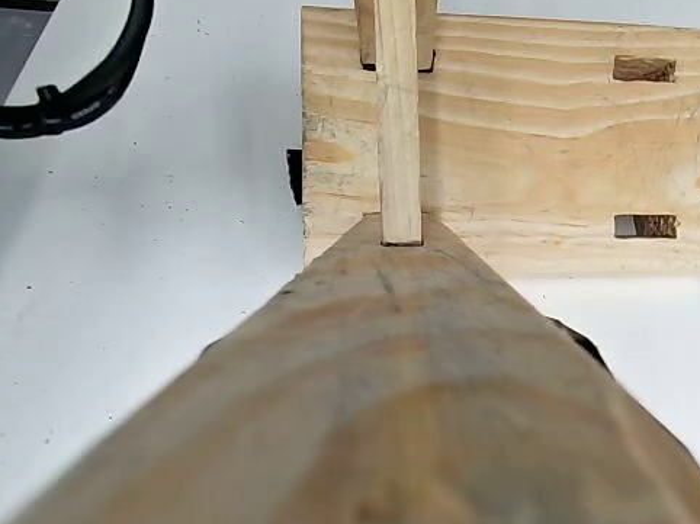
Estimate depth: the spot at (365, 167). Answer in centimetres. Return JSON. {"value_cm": 15.3}
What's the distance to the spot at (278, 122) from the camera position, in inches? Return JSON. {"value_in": 12.1}
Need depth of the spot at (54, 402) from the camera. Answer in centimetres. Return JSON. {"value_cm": 22.9}
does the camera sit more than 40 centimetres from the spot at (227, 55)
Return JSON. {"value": false}
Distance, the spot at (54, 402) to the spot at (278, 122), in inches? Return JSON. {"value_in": 8.1}
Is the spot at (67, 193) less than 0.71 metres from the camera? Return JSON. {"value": true}
